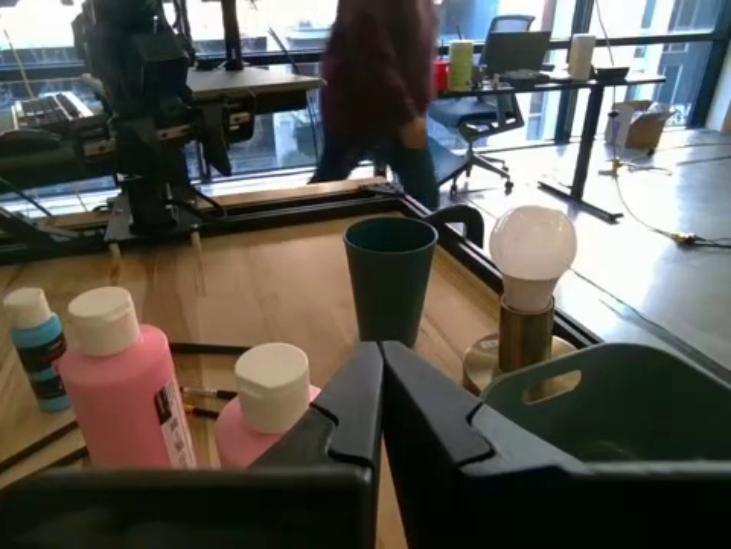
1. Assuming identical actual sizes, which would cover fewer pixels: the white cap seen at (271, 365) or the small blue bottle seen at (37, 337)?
the small blue bottle
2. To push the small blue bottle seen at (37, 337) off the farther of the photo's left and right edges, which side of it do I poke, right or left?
left
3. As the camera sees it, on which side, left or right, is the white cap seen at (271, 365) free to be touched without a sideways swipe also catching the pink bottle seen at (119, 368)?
right
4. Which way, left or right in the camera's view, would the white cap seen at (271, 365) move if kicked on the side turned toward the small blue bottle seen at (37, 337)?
right
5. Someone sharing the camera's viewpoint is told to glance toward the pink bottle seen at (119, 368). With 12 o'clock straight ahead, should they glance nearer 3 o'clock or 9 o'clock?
9 o'clock
